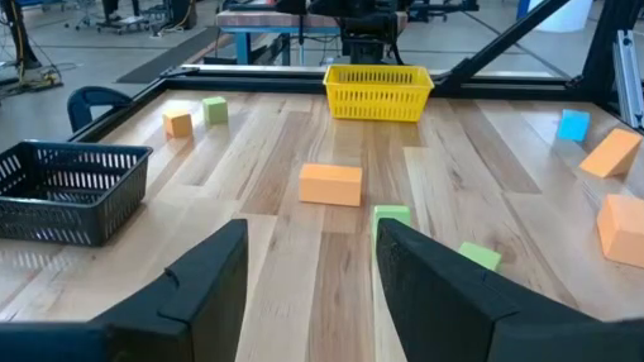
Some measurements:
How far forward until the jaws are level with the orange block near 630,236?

~18.5 centimetres

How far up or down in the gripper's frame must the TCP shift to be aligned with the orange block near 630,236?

down by 10.3 centimetres

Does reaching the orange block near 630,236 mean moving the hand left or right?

right

